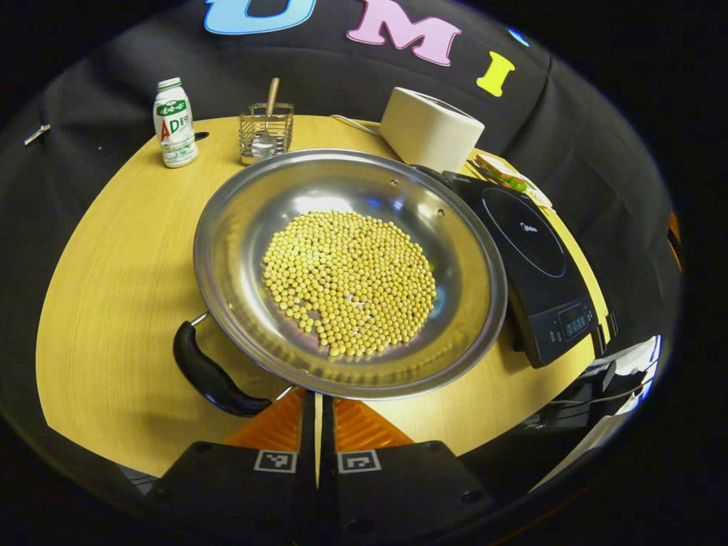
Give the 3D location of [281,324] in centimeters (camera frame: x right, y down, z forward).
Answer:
(-6.4, 4.7, 18.0)

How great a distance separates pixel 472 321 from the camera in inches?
7.68

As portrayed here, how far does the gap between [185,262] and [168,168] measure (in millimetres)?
250

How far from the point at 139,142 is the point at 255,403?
821 millimetres

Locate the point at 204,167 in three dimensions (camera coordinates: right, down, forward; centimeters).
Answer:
(-25.3, -20.5, 30.2)

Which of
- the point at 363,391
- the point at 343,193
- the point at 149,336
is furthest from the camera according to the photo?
the point at 343,193

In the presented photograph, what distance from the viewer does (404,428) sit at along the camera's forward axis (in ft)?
0.587

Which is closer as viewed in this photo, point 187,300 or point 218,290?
point 218,290

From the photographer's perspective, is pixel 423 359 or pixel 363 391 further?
pixel 423 359

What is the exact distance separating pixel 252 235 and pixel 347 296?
0.348 feet

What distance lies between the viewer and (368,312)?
0.702ft

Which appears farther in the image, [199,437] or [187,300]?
[187,300]

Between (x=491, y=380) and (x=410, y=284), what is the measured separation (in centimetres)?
16.4

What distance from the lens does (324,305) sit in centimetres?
20.3

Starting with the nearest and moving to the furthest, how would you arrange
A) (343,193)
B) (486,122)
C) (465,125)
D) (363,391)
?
(363,391), (343,193), (465,125), (486,122)

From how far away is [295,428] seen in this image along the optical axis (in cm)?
8.4

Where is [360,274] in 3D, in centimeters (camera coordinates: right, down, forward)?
(-0.3, 0.2, 23.3)

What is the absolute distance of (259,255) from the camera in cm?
20.0

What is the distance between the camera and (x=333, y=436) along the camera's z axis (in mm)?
80

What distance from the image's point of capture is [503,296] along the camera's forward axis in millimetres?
193

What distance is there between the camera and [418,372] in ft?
0.523

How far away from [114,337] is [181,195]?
23.6cm

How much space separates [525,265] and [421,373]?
237mm
